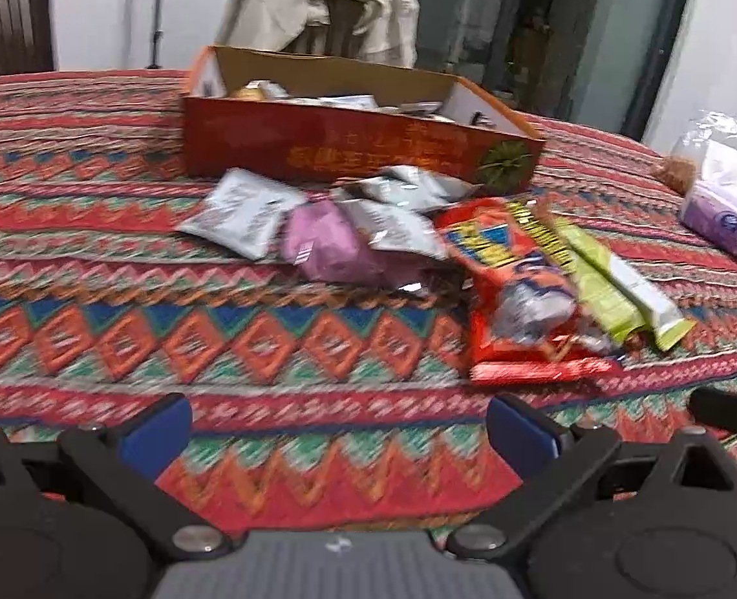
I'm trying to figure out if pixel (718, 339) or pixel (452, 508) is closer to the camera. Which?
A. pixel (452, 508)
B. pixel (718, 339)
A.
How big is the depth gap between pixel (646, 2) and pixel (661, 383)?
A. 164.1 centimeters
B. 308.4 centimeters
A.
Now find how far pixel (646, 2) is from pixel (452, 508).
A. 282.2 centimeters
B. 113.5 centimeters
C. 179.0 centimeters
A.
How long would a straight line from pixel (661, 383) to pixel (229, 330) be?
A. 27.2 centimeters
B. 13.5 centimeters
A.
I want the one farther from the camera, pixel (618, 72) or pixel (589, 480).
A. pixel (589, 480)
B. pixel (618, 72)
B.
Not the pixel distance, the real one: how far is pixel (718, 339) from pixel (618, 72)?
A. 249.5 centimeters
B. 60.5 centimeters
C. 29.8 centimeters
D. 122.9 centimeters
A.
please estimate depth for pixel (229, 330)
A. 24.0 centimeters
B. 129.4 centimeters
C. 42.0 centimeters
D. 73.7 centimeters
A.
